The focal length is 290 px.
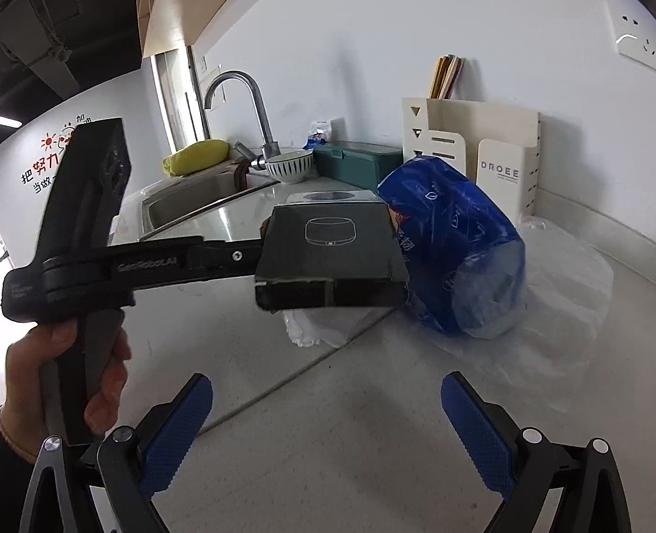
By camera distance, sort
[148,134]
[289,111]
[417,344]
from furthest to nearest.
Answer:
[148,134] > [289,111] > [417,344]

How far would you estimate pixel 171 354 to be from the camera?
220 mm

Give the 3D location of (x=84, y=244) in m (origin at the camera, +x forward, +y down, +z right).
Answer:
(0.105, -0.015, -0.121)

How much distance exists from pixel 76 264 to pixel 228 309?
0.183 meters

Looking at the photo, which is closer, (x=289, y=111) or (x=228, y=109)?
(x=289, y=111)

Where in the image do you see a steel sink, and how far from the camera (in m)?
(183, 198), 1.036 m

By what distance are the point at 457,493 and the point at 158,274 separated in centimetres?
18.5

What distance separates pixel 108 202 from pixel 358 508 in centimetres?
21.2

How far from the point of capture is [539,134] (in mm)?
296

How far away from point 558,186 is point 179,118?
3262 millimetres

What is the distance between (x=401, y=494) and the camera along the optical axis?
11.1 centimetres

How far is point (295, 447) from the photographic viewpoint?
144mm

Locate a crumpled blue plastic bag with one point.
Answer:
(452,249)

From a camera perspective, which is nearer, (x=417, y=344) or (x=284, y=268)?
(x=284, y=268)

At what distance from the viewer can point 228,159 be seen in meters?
1.327

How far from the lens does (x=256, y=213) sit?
501 mm

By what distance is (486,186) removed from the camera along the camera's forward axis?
350mm

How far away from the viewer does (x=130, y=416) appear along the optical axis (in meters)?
0.163

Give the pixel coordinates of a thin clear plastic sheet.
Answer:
[564,282]

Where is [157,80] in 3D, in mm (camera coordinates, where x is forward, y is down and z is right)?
(2351, -2204, -1900)
